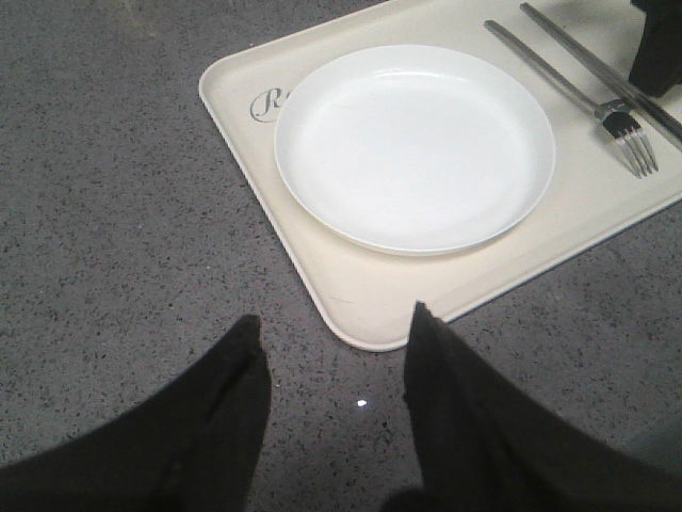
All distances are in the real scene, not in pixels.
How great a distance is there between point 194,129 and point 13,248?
0.140 meters

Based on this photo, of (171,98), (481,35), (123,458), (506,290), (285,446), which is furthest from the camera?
(481,35)

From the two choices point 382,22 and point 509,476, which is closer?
point 509,476

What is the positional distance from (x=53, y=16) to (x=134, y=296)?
1.009ft

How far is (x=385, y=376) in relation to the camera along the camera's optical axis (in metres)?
0.276

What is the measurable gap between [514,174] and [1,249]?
1.081 ft

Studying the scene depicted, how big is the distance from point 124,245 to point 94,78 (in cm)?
17.0

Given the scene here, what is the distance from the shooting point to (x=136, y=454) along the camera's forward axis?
6.6 centimetres

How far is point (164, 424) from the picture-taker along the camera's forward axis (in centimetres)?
7.4

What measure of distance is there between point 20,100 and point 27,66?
4.1cm

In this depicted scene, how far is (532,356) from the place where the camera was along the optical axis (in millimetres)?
280

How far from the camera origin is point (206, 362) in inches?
3.79

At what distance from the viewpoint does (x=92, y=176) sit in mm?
360

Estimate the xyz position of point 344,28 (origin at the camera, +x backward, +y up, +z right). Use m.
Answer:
(-0.435, 0.169, 0.002)

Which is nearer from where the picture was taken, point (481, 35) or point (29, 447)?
point (29, 447)

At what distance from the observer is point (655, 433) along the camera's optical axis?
10.10 inches

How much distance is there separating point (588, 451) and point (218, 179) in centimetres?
31.5

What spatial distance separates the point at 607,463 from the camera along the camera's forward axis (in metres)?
0.066

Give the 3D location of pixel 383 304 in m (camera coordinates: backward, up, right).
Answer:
(-0.299, -0.041, 0.024)

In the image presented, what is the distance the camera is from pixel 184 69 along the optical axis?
0.420m

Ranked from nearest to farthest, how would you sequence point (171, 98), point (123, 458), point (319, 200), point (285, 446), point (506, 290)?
point (123, 458) < point (285, 446) < point (506, 290) < point (319, 200) < point (171, 98)

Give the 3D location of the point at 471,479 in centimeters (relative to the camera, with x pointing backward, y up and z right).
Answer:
(-8.1, -3.8, 2.0)

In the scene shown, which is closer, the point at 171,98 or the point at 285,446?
the point at 285,446
